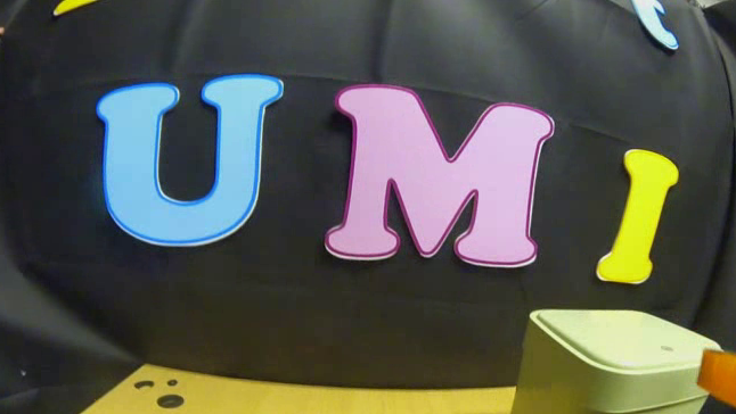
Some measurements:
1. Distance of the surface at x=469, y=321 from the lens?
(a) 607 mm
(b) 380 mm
a
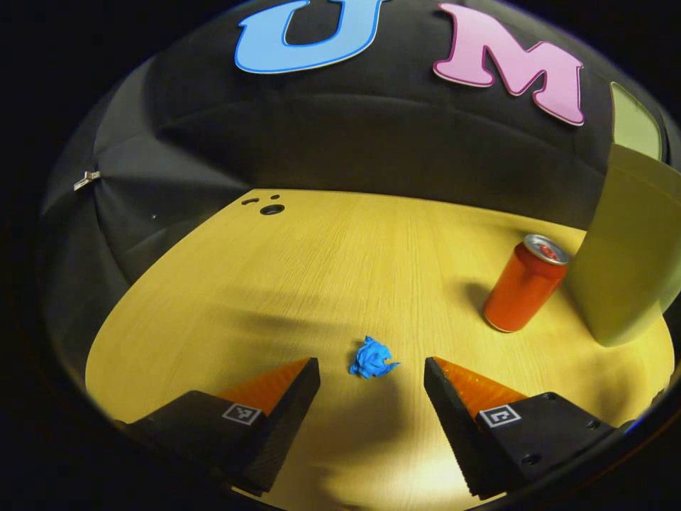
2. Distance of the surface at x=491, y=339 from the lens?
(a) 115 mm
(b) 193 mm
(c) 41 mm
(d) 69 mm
b
